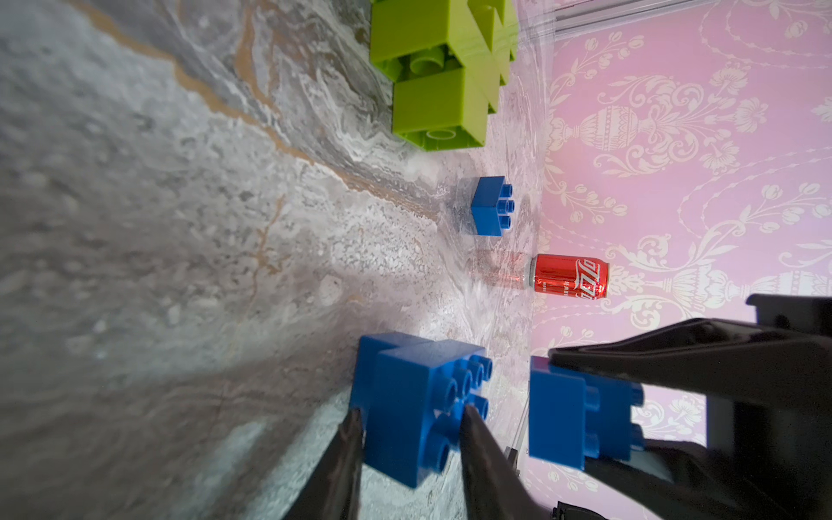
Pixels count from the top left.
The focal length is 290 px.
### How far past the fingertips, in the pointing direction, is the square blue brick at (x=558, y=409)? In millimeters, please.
14mm from the fingertips.

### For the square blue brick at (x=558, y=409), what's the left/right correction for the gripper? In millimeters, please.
Probably 56mm to the right.

